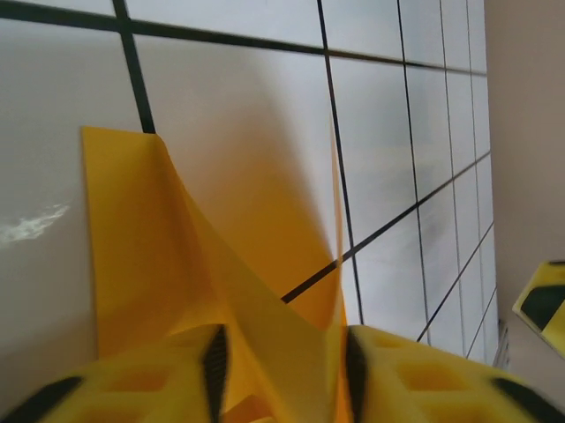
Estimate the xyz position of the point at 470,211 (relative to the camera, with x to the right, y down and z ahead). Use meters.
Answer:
(0.211, -0.003, 0.387)

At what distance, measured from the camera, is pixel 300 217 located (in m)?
0.151

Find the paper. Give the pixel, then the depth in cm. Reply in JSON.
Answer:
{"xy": [149, 229], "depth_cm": 9.7}

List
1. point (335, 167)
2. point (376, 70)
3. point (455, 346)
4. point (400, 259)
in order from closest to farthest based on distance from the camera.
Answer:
point (335, 167)
point (376, 70)
point (400, 259)
point (455, 346)

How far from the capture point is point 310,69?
0.508 ft

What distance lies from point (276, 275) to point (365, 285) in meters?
0.077

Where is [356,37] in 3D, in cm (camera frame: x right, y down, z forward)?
(4.1, -9.5, 18.7)

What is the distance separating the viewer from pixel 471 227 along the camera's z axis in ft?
1.283

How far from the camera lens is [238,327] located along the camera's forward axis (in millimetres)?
115

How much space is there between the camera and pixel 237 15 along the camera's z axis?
0.122m

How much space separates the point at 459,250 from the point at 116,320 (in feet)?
1.129

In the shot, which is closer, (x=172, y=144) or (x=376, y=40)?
(x=172, y=144)

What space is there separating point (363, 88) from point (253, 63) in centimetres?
8.6

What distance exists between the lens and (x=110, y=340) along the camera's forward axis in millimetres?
89

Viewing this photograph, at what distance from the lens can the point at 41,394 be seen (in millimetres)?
59

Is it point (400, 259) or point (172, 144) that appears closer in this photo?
point (172, 144)

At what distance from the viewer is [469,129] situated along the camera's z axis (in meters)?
0.380

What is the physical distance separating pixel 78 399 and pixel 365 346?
0.182ft
